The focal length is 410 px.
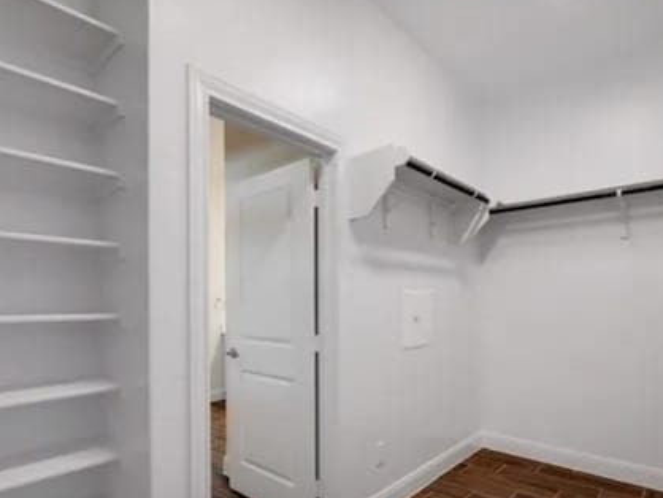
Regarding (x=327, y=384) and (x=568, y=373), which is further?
(x=568, y=373)

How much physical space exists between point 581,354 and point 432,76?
7.37 ft

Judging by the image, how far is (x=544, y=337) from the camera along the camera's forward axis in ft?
10.4

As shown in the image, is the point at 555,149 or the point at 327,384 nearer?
the point at 327,384

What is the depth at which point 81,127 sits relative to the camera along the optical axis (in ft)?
5.11

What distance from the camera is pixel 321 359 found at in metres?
2.10

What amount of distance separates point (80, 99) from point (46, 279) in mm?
676

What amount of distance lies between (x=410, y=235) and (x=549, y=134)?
58.8 inches

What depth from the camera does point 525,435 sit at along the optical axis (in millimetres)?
3219

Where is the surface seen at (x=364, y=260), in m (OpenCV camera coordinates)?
(0.17, 0.07, 2.27)

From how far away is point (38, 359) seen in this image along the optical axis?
1.40m

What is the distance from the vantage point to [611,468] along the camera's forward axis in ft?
9.39

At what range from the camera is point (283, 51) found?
6.15ft

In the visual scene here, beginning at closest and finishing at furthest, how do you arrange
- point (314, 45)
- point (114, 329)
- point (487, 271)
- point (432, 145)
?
point (114, 329)
point (314, 45)
point (432, 145)
point (487, 271)

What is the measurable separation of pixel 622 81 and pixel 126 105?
10.4ft

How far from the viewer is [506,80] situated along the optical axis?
3240 mm

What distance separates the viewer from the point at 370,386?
7.40 ft

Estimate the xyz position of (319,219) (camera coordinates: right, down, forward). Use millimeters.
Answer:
(-72, -152, 2155)

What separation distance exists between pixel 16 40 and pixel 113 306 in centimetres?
104

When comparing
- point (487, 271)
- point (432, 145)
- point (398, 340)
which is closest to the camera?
point (398, 340)

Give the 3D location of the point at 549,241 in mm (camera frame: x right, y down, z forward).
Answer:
(1629, -47, 3198)

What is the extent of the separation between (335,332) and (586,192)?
6.43ft
